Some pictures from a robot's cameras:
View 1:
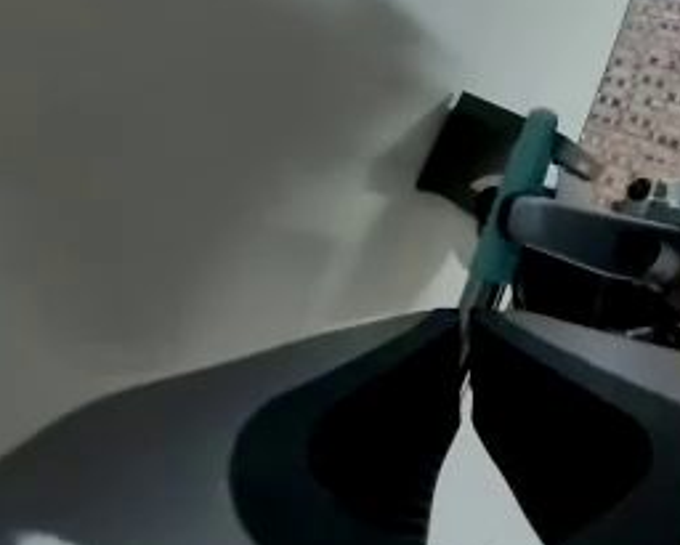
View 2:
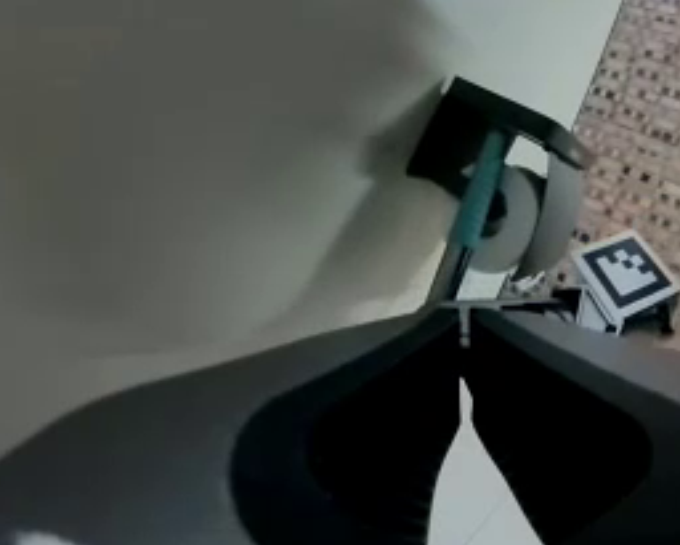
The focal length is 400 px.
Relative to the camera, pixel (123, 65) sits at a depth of 0.16 metres.
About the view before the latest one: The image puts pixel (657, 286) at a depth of 0.18 metres.
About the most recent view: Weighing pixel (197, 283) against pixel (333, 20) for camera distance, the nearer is pixel (333, 20).
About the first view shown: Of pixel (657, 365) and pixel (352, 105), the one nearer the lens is pixel (657, 365).
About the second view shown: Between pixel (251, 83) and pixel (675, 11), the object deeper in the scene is pixel (675, 11).
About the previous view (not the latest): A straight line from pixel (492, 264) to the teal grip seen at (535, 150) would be 0.07 metres long.
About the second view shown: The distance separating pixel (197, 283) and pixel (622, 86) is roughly 2.19 metres.
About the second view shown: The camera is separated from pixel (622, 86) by 1.55 metres.
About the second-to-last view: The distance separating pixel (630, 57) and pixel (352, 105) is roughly 2.19 metres.
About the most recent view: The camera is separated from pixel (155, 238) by 0.23 metres.
